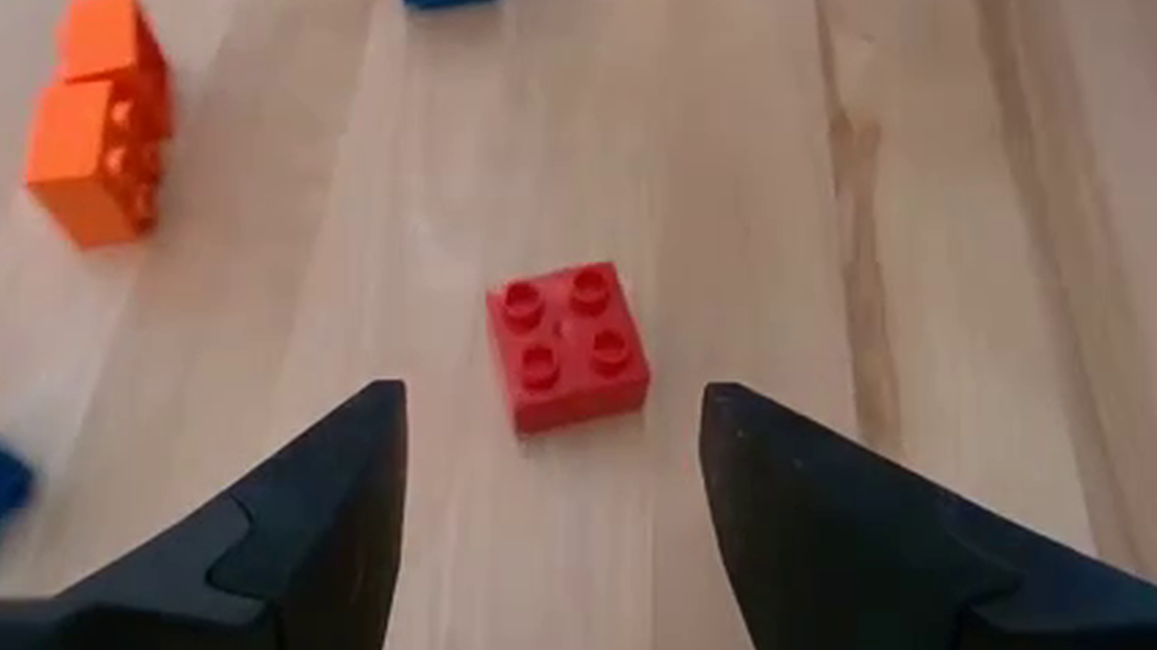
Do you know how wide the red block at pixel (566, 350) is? For the red block at pixel (566, 350), the width is 3.2 cm.
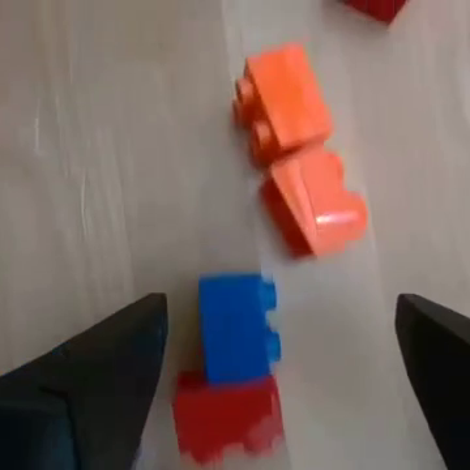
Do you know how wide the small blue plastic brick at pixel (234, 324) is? For the small blue plastic brick at pixel (234, 324), the width is 2.1 cm.
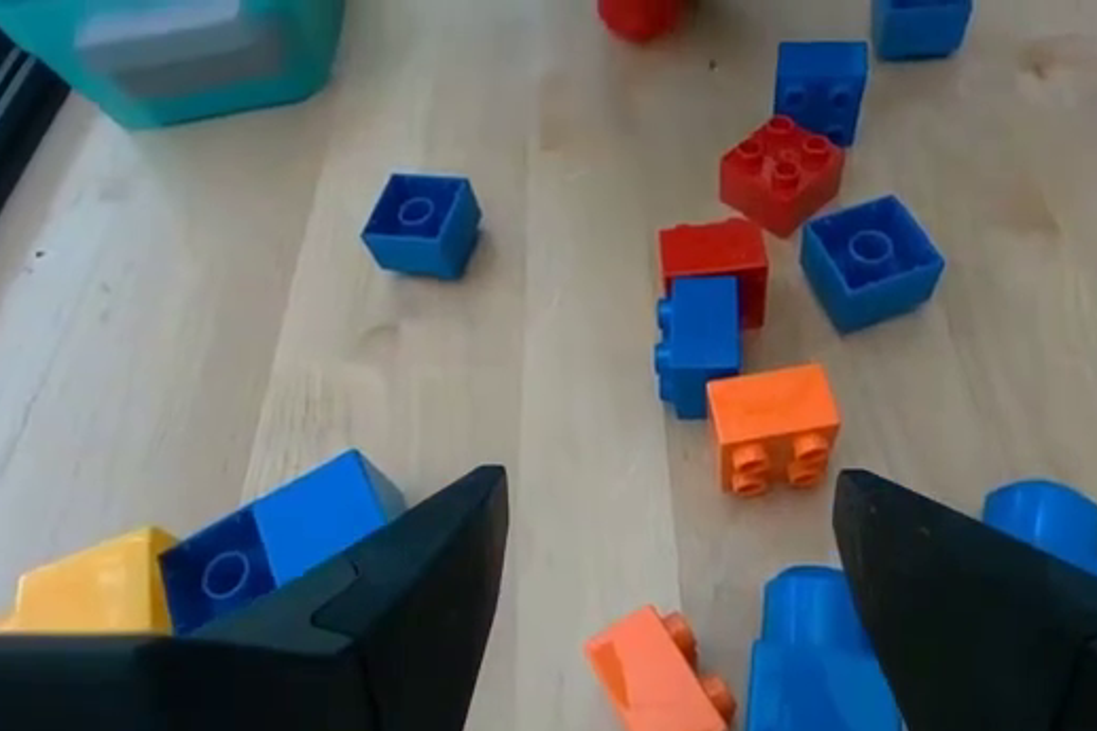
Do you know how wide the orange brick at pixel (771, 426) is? For the orange brick at pixel (771, 426), the width is 3.3 cm.
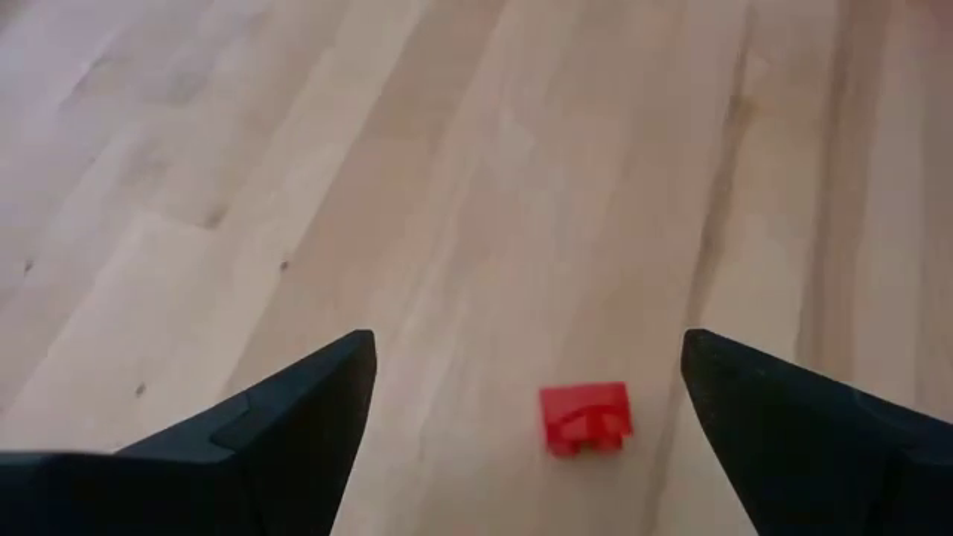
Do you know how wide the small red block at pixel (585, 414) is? For the small red block at pixel (585, 414), the width is 3.5 cm.
